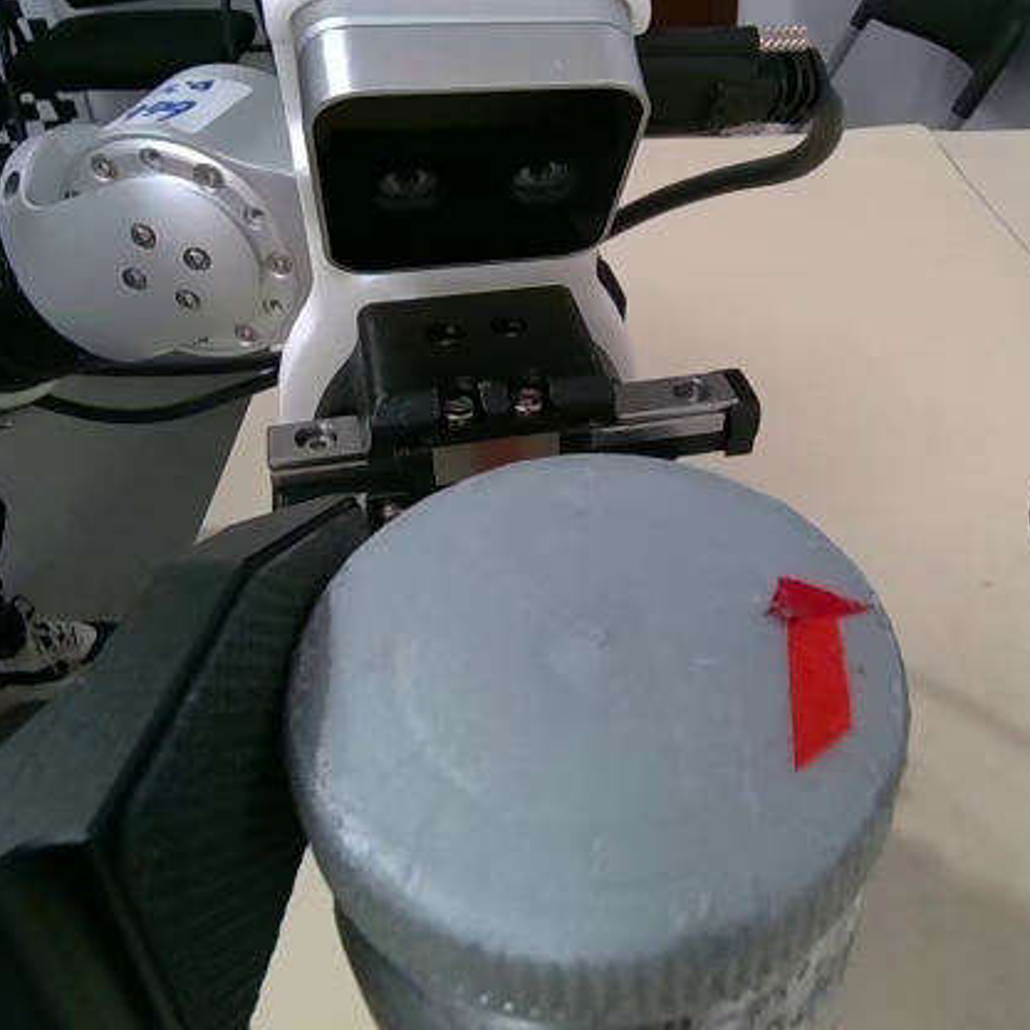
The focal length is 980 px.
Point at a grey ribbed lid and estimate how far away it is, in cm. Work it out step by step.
Position in the image: (597, 709)
Opposite edges: (288, 741), (907, 741)
Size in the image = 907 − 288 = 619 px
Real size ≈ 4.4 cm
Distance from the camera = focal length × real size / size in the image = 980 × 4.4 / 619 = 7.0 cm
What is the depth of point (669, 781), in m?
0.065
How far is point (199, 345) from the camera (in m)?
0.230
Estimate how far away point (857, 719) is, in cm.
7.0
